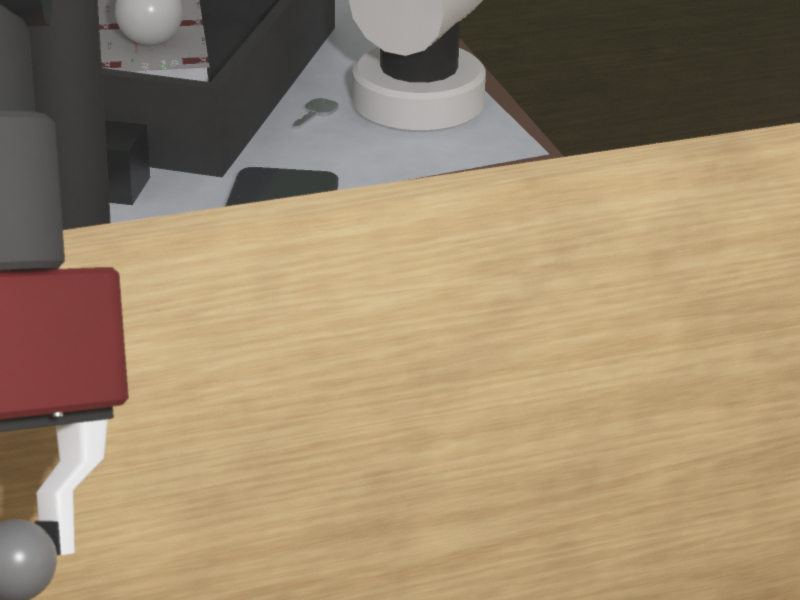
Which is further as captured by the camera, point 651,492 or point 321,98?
point 321,98

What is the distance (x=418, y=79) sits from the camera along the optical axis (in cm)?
148.7

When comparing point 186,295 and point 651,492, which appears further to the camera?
point 651,492

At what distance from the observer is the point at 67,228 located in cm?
107.7

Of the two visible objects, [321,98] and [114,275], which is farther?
[321,98]

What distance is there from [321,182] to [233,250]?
0.471 meters

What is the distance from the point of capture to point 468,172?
3.199 ft

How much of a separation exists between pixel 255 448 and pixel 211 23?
29.45 inches

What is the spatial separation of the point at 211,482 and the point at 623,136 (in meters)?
2.278

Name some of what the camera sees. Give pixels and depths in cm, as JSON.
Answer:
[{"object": "ball", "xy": [149, 19], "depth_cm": 152.3}]

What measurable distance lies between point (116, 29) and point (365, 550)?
0.683 metres

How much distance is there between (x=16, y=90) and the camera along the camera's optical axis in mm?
787

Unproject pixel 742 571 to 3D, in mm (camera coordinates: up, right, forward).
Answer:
(-173, 218, 1173)

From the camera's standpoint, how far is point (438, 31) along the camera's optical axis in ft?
4.713

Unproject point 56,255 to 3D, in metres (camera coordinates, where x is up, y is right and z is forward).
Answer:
(0.019, -0.147, 0.790)

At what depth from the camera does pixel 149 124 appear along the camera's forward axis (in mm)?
1413

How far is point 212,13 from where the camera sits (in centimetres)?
168.1

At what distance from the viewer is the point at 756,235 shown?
103.6 centimetres
